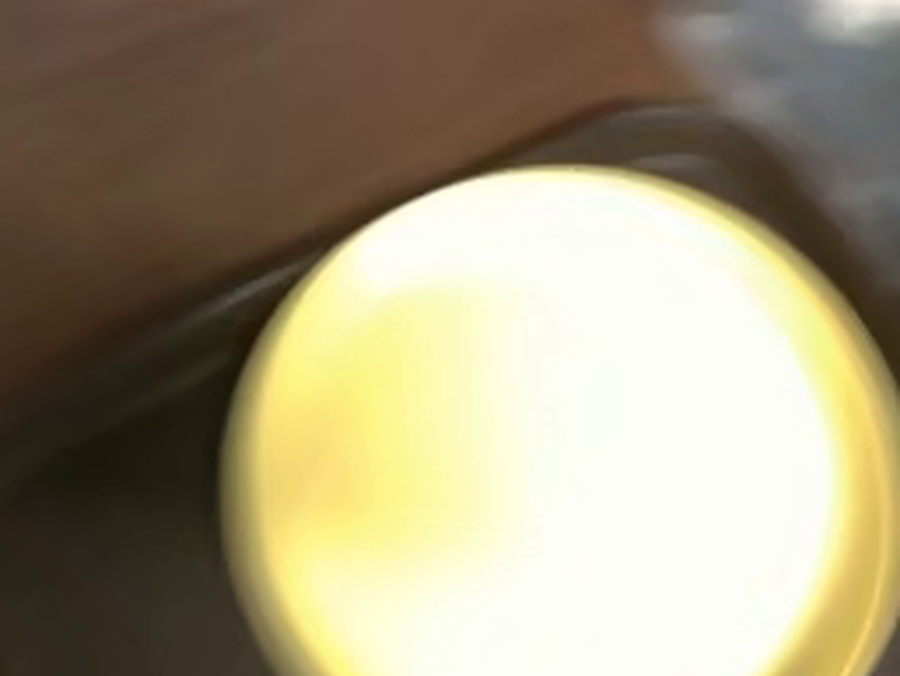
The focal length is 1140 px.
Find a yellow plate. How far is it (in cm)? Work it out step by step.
Location: (572, 471)
Edge pixels: (264, 646), (869, 344)
Apparent size = √((869 - 264)² + (646 - 344)²) = 676 px
Actual size ≈ 20.5 cm
Distance from the camera = focal length × actual size / apparent size = 1140 × 20.5 / 676 = 34.6 cm
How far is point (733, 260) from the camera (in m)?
0.358
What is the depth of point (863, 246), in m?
0.356
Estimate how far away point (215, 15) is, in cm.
39.1
